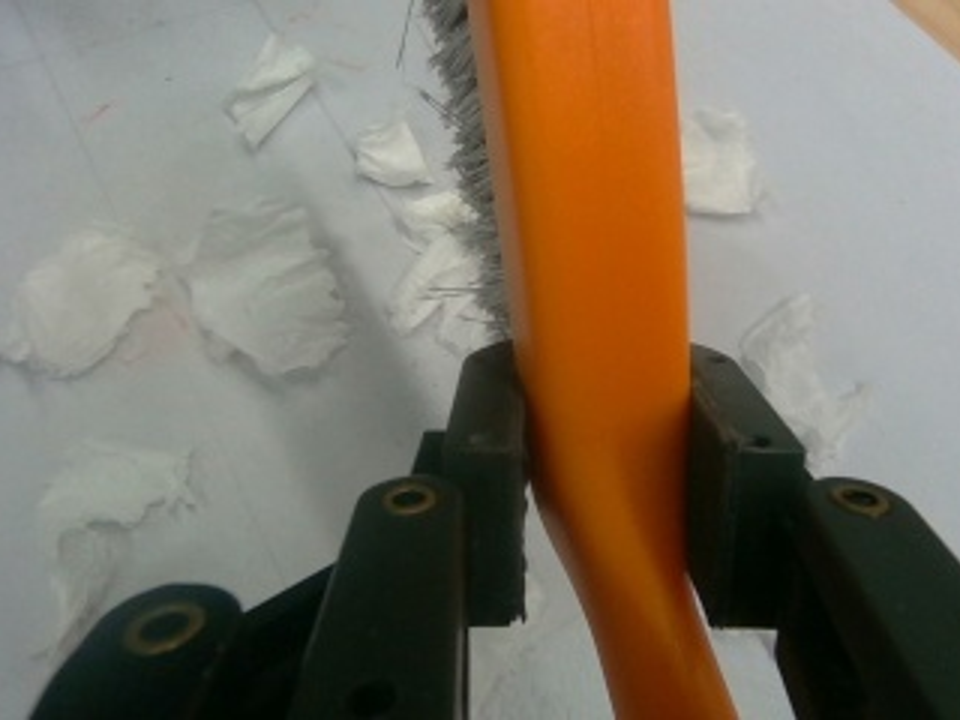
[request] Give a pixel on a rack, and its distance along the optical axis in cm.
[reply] I don't see a rack.
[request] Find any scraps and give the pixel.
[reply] (262, 286)
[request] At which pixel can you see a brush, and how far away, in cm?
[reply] (583, 181), 8 centimeters
